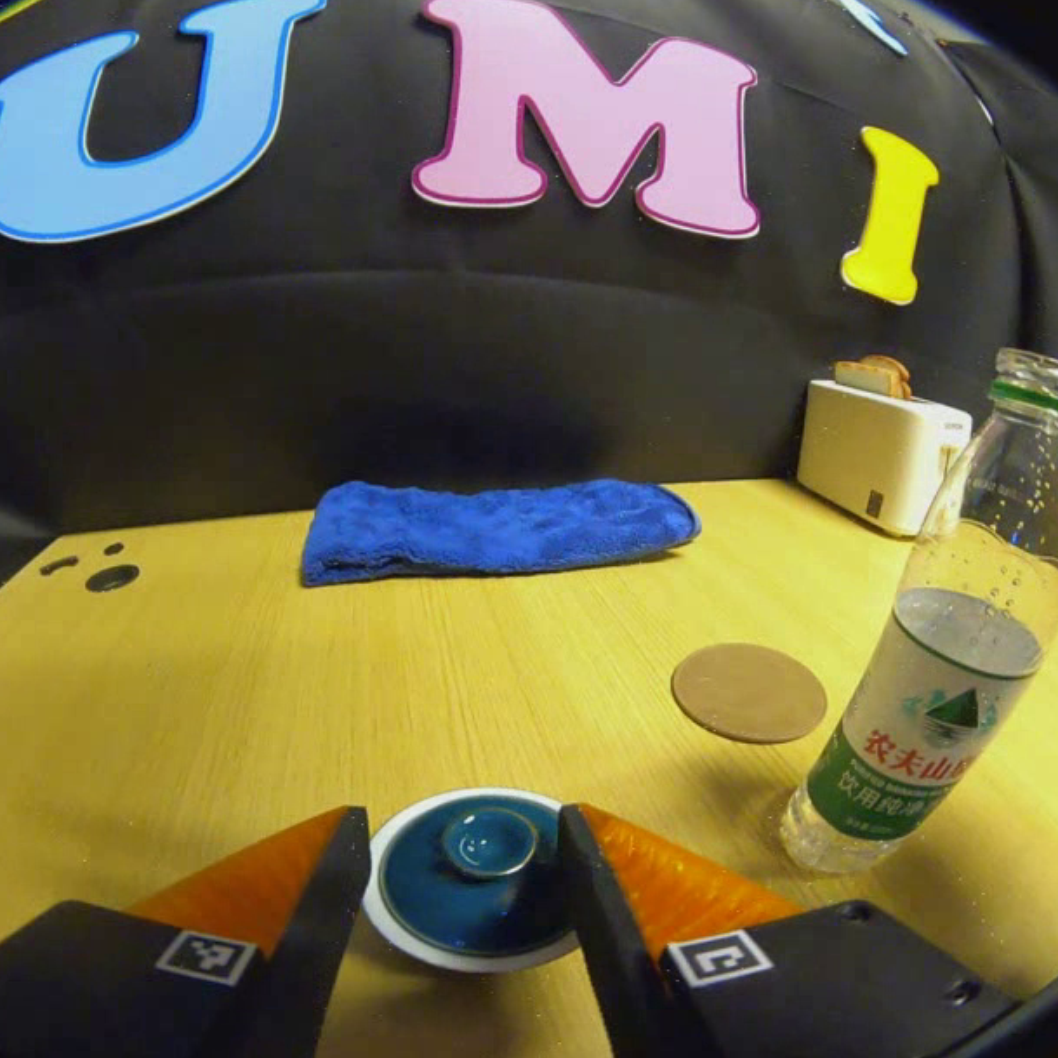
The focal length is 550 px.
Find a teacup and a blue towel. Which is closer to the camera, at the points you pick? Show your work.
Teacup: pixel (469, 881), depth ≈ 13.3 cm
Blue towel: pixel (495, 527), depth ≈ 48.1 cm
Comparison: 13.3 < 48.1
Closer: teacup
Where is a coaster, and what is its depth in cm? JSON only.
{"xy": [749, 692], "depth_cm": 27.5}
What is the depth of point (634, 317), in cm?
45.7
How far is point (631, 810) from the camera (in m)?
0.21
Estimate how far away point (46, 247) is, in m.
0.31
